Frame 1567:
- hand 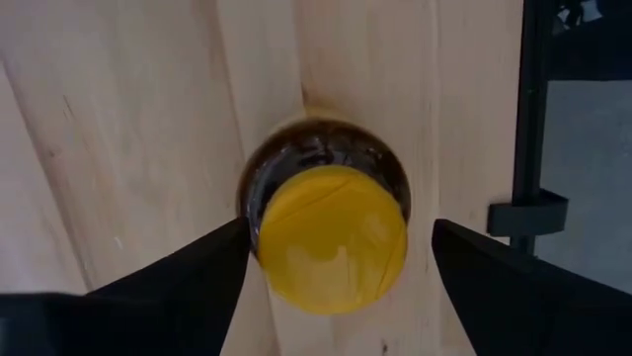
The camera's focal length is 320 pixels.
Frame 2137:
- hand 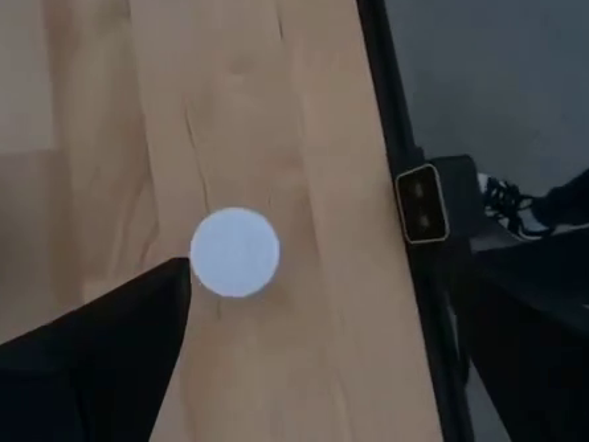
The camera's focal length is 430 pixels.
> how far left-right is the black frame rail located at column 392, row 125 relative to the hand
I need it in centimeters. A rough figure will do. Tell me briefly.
Maybe 6 centimeters right.
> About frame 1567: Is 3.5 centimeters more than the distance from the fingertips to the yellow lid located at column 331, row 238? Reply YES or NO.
YES.
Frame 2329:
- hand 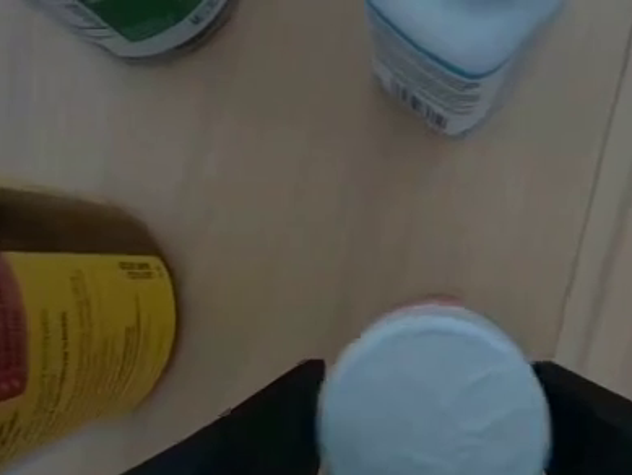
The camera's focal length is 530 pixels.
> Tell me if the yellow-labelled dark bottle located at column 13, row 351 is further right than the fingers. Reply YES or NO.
NO.
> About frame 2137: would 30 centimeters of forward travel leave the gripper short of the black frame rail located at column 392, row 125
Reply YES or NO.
NO.
